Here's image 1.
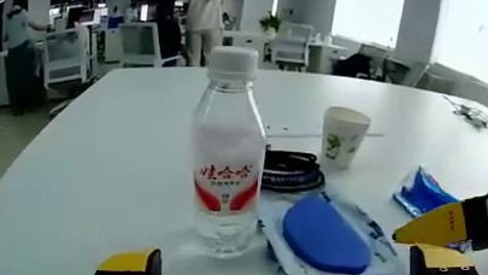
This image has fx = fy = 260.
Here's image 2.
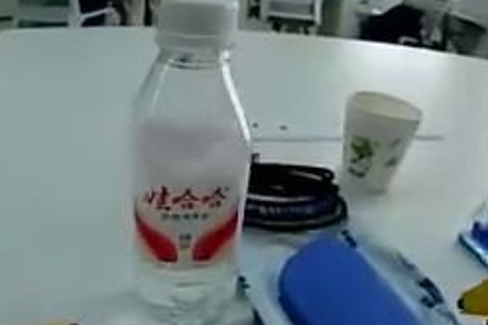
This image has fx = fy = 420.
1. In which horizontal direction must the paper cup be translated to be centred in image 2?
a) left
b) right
a)
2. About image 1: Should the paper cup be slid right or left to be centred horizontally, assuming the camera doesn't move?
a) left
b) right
a)
